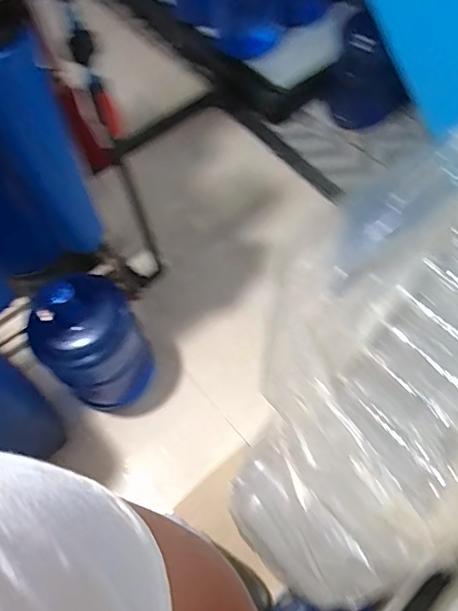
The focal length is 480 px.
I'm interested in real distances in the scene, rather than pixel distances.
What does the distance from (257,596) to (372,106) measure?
1.673m

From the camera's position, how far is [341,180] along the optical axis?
202.8 cm

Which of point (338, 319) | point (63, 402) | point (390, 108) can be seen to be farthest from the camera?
point (390, 108)

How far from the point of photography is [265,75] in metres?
1.976

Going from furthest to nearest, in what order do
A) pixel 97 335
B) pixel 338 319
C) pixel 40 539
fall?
pixel 97 335 → pixel 338 319 → pixel 40 539

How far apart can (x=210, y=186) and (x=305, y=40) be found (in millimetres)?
706

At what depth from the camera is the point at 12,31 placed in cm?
65.5

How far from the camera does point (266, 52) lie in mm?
1914

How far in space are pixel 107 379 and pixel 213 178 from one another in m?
0.932

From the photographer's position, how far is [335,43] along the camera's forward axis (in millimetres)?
1919

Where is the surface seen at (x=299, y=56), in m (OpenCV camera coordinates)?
(0.282, -1.000, 1.944)

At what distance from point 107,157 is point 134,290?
44.3cm

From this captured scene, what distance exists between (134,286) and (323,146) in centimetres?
99.9

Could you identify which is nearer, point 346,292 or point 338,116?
point 346,292

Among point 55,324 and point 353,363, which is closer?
point 353,363

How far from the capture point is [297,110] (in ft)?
6.353

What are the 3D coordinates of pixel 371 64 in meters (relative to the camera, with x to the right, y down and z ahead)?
(0.518, -0.879, 1.761)

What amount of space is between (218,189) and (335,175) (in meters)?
0.537

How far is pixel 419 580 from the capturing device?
2.181 ft

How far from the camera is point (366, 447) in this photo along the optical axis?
0.481m

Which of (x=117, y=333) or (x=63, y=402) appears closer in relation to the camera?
(x=117, y=333)

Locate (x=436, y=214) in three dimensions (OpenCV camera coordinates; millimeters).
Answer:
(302, -132, 704)

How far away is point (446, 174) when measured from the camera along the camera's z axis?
696 mm
